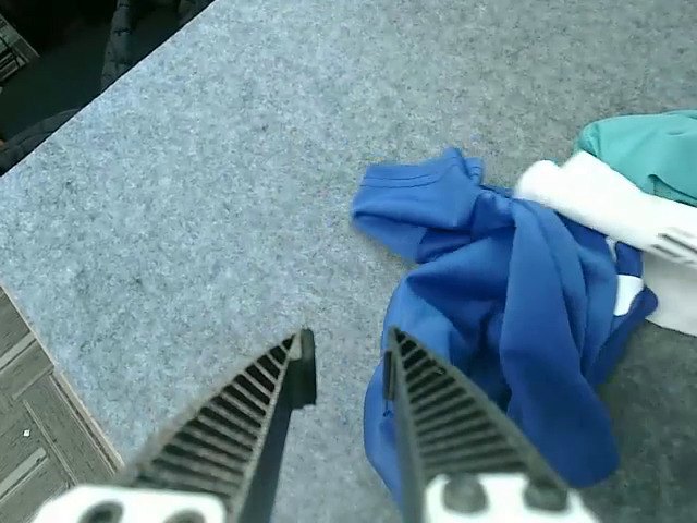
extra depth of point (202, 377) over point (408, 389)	0.209 m
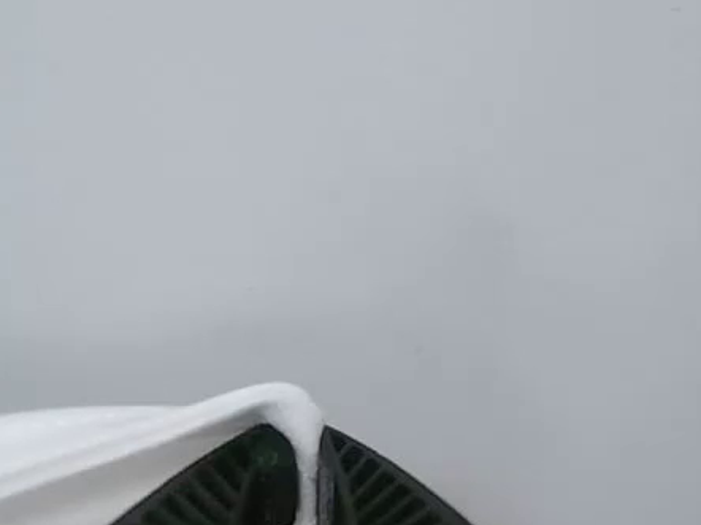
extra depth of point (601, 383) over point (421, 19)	0.085 m
